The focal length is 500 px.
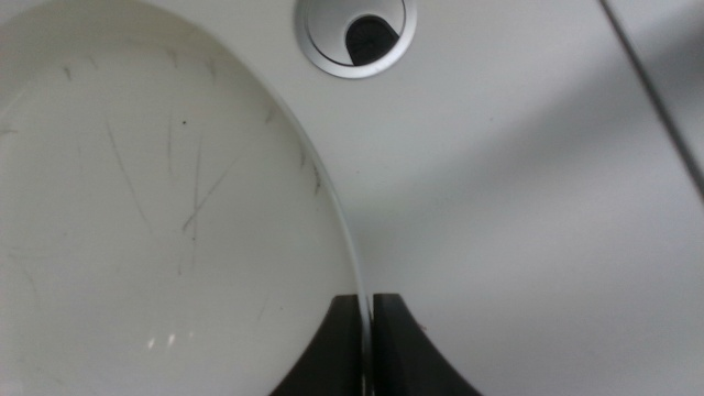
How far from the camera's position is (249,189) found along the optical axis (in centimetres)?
13.8

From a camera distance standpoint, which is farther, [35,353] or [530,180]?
[530,180]

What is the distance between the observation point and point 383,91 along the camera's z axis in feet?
0.756

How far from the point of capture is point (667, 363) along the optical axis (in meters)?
0.211

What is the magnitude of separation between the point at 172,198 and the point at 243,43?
0.121 metres

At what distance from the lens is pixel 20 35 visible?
0.467 feet

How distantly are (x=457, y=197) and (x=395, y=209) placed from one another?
0.093ft

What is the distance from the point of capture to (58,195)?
0.146 meters

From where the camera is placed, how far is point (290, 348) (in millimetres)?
138

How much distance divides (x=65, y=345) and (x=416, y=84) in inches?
6.78

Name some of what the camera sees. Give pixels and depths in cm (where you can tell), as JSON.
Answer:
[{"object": "round metal-ringed cable port", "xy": [356, 35]}, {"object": "cream white bowl", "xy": [154, 220], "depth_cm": 14.1}]

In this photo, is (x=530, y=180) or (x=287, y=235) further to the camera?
(x=530, y=180)

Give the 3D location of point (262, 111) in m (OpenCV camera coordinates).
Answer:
(-0.039, -0.042, 0.238)

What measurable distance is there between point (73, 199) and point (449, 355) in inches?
6.37

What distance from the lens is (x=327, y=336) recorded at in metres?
0.094

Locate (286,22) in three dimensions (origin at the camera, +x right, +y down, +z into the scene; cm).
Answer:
(-2.7, -8.4, 23.4)

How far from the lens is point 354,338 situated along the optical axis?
9.3cm
